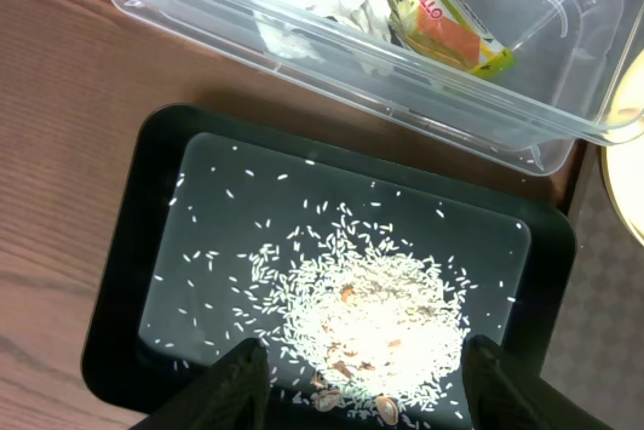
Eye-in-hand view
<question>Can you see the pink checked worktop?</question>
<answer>no</answer>
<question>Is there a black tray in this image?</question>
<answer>yes</answer>
